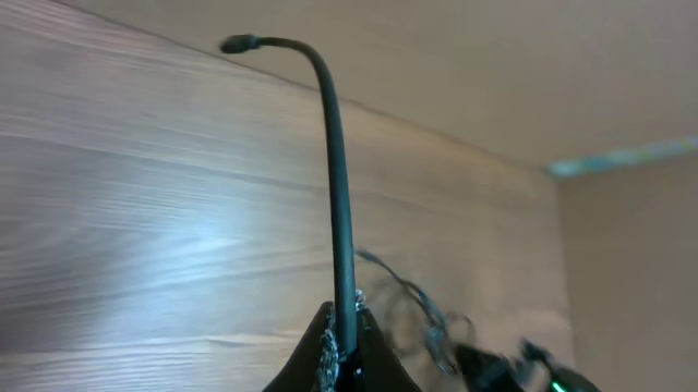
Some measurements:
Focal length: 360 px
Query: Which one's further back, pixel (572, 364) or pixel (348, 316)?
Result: Pixel (572, 364)
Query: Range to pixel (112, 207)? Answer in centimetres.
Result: 40.1 centimetres
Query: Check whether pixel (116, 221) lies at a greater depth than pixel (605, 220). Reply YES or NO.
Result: NO
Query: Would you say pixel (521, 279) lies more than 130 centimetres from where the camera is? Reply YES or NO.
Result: NO
